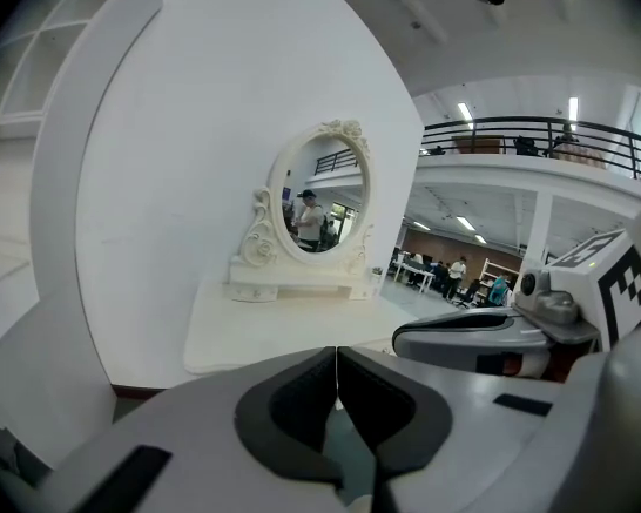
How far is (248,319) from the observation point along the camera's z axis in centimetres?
51.5

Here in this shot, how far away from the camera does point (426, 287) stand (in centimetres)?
543.9

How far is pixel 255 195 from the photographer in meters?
0.655

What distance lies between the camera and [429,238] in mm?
5660

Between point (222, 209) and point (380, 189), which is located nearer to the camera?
point (222, 209)

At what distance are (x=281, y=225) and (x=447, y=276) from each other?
6.617 metres

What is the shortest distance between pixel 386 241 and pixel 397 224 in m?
0.147

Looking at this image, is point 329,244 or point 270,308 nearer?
point 270,308

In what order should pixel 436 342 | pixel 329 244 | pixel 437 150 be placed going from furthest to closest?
pixel 437 150
pixel 329 244
pixel 436 342

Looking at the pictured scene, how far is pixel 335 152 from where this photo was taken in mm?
763

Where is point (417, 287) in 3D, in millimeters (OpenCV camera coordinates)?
(3346, 1052, 5561)

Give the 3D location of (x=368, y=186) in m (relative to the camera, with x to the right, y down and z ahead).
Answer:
(0.244, -0.371, 0.873)

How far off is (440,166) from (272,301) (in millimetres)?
3323

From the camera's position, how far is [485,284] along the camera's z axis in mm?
4862

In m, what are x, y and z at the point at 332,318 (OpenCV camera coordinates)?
(0.045, 0.238, 0.651)

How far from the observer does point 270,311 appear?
1.953 feet

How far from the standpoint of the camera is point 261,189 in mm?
639

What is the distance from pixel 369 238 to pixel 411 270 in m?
5.329

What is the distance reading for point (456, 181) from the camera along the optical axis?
225.4cm

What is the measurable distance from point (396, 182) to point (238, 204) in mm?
894

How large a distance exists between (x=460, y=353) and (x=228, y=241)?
0.735 meters

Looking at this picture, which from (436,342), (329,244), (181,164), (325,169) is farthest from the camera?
(329,244)

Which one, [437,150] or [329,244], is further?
[437,150]
